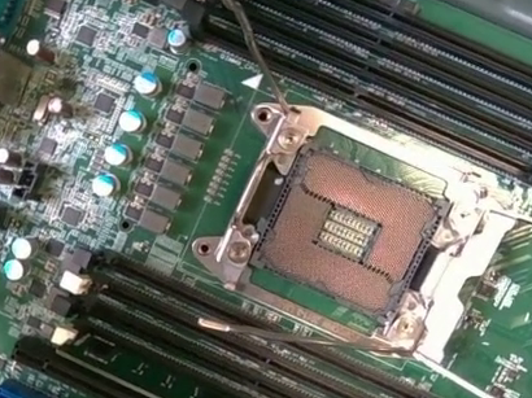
Width-wise, the empty processor socket seen at (347, 230) comes in at 5.8 cm.
The camera sees the empty processor socket seen at (347, 230) at a depth of 19.6 cm.
